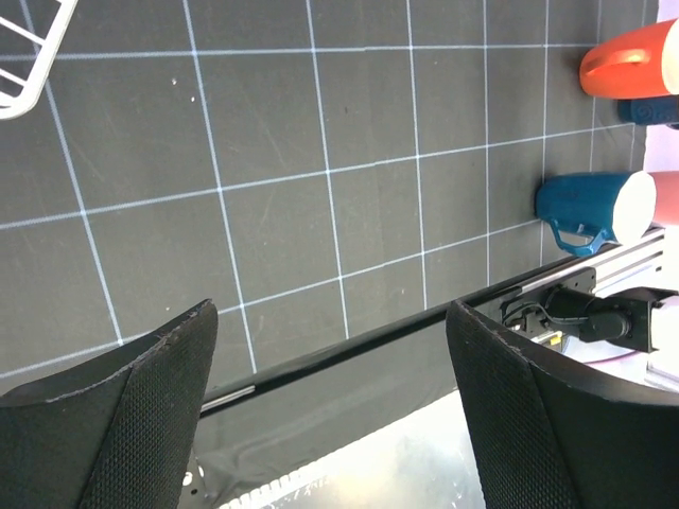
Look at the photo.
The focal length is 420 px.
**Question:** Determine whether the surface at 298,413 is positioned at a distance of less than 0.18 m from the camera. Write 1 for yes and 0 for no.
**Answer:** 0

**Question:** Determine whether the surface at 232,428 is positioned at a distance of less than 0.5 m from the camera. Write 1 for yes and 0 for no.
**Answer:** 1

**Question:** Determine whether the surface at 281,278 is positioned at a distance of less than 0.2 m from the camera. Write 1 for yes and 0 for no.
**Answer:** 0

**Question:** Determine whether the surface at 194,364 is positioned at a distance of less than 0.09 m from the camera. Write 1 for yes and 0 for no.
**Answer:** 0

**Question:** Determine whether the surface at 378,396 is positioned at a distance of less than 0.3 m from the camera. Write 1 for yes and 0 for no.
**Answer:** 0

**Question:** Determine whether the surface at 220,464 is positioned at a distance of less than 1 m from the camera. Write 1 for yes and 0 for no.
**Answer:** 1

